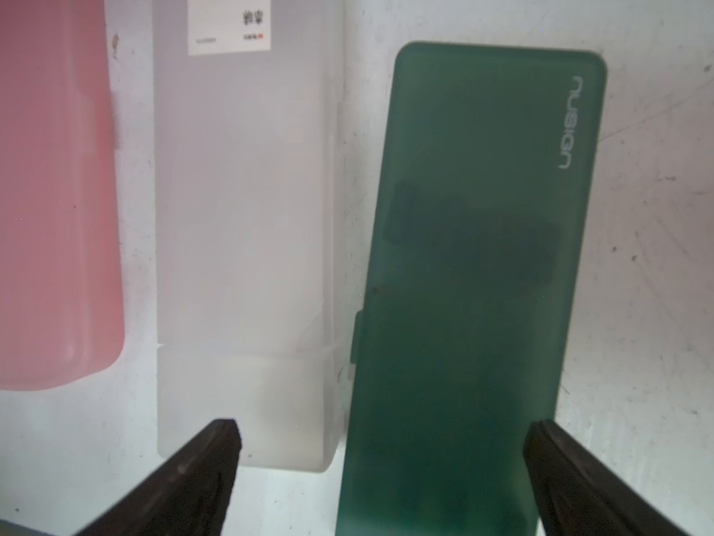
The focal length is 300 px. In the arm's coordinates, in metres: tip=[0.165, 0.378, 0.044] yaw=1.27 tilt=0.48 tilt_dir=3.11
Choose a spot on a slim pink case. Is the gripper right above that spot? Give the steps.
Slim pink case: pixel (47, 246)
Going straight down, the gripper lands at: (399, 417)
Error right in the picture ≈ -0.166 m
Error up in the picture ≈ 0.059 m
Picture right, in the arm's axes = (cos(yaw), sin(yaw)) = (cos(1.27), sin(1.27)) = (0.296, 0.955)
Picture up, in the arm's axes = (-sin(yaw), cos(yaw)) = (-0.955, 0.296)
Move = error right * picture right + error up * picture up = -0.166 * (0.296, 0.955) + 0.059 * (-0.955, 0.296) = (-0.105, -0.141) m
Target = tip + move = (0.165, 0.378) + (-0.105, -0.141) = (0.060, 0.237) m
Length of the move = sqrt((-0.105)^2 + (-0.141)^2) = 0.176 m
Lined up (within 0.02 m)? 0.176 >= 0.02, so no
